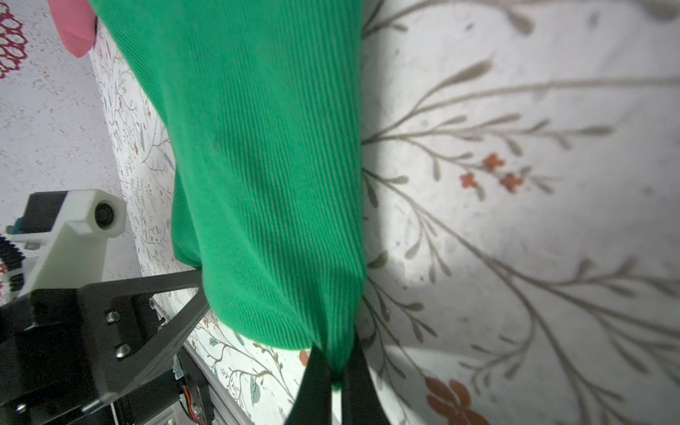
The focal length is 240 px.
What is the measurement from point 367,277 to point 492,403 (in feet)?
0.153

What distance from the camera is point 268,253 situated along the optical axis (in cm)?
9.3

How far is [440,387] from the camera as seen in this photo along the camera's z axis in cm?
7.5

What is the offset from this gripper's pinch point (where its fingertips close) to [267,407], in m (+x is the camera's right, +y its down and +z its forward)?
(-0.050, 0.086, 0.079)

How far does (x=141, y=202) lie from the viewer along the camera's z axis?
36.7 cm

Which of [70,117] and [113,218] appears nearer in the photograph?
[113,218]

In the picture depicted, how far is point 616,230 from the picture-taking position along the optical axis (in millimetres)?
44

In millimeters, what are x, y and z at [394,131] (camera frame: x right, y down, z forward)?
(16, -20, 69)

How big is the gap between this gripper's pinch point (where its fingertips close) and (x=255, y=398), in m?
0.145

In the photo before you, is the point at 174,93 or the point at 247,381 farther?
the point at 247,381

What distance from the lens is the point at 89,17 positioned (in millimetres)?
323

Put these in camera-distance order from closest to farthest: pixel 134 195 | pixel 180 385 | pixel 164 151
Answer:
pixel 164 151 → pixel 180 385 → pixel 134 195

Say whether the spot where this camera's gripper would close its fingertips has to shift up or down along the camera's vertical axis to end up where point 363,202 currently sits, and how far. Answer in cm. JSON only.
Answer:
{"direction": "up", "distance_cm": 5.2}

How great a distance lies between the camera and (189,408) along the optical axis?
12.61 inches

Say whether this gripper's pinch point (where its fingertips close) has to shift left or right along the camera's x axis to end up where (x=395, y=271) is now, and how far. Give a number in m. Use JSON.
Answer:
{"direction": "right", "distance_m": 0.020}

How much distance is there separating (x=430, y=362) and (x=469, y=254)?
3.8cm

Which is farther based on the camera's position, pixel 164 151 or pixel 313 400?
pixel 164 151

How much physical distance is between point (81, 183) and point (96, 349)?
1.770ft

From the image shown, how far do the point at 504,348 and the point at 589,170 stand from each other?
43mm

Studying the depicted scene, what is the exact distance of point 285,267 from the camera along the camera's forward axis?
9.1cm

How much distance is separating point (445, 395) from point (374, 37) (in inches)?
4.04

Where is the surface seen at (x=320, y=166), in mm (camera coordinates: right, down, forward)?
(-6, -12, 78)

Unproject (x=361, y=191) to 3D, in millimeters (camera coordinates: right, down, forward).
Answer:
(8, -5, 79)

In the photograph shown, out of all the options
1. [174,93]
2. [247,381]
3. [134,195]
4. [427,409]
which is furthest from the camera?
[134,195]

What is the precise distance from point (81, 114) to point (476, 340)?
2.422ft

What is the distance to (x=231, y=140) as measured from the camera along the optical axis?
0.291 ft

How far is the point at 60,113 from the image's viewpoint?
46.7cm
